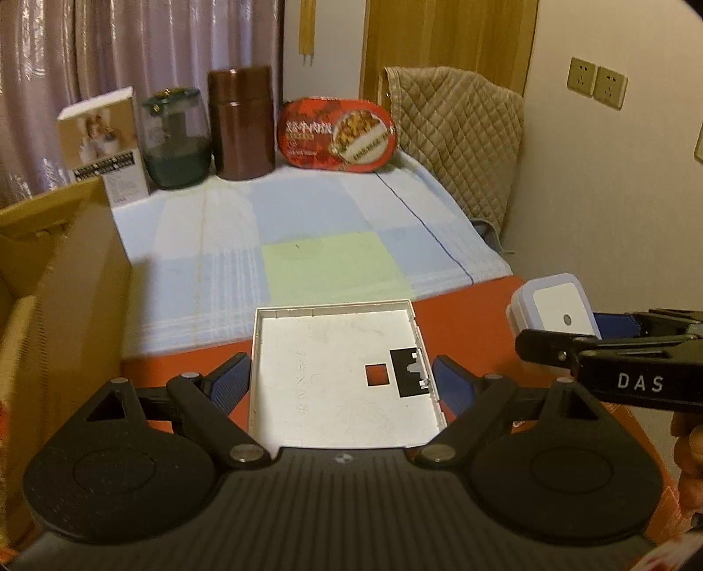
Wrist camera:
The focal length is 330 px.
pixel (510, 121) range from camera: 26.8 in
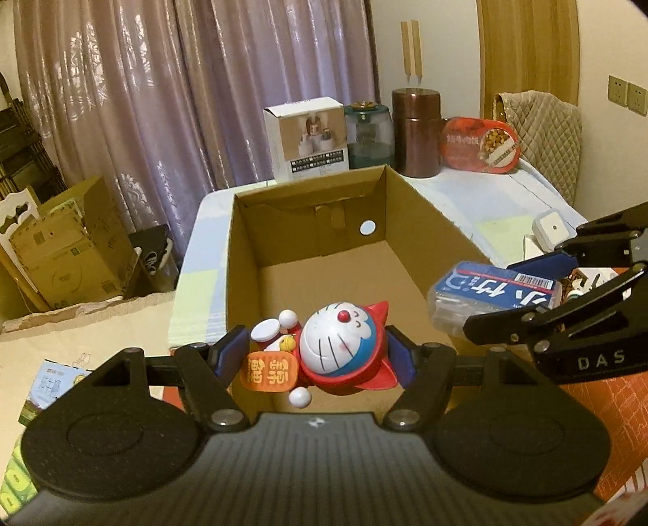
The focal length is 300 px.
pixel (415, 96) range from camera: 21.1 in
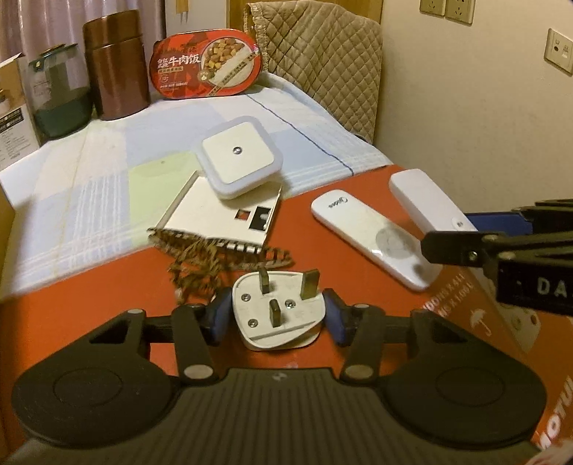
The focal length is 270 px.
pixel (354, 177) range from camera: 11.0 in
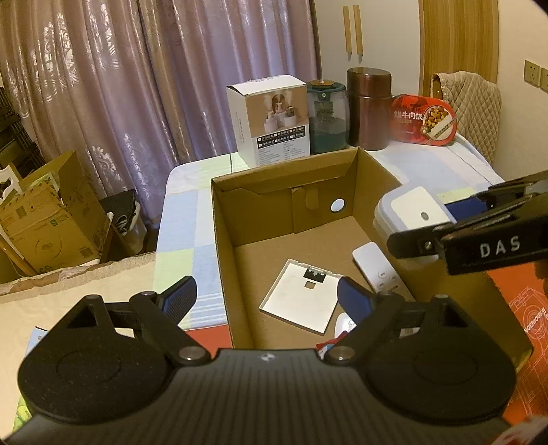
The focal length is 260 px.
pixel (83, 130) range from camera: 44.6 in
